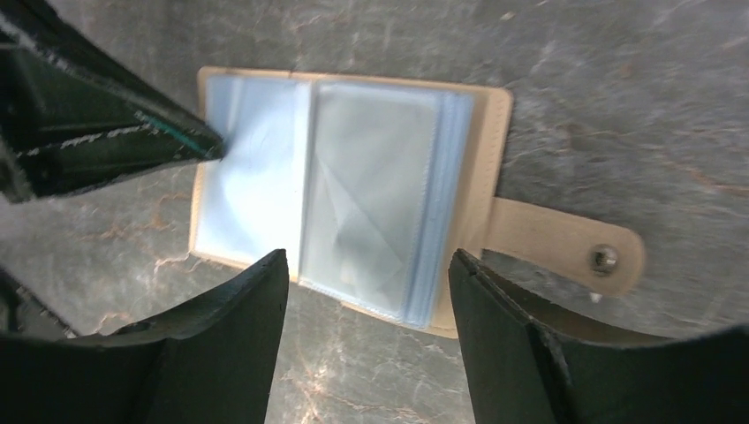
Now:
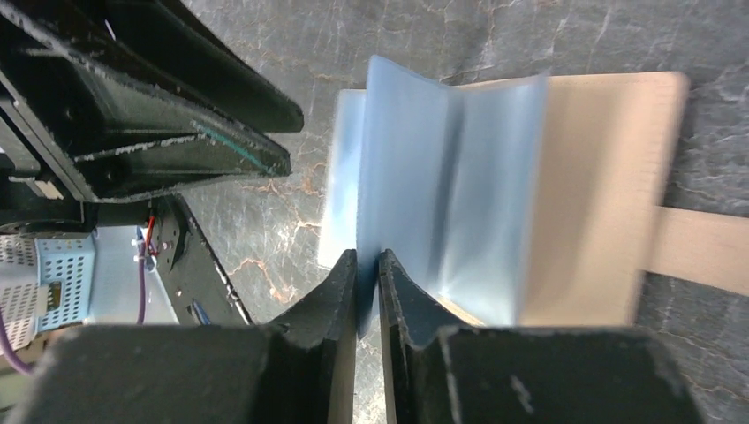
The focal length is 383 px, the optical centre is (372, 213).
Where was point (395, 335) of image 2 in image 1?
on the gripper
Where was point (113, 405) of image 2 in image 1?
on the gripper
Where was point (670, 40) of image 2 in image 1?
[434, 46]
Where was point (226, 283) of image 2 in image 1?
hidden
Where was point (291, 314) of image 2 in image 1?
on the gripper
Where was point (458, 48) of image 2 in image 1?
[274, 65]
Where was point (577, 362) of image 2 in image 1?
on the gripper
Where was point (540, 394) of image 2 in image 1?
on the gripper
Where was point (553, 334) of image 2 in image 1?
on the gripper
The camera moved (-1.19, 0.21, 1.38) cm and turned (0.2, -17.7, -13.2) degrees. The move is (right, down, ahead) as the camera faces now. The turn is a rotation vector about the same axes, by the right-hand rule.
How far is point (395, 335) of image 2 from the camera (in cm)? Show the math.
Match in image 1: it moves with the camera, so can't triangulate
Estimated depth ≈ 7.2 cm
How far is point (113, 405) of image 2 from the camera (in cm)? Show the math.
Match in image 1: it moves with the camera, so can't triangulate
Estimated depth ≈ 3.0 cm
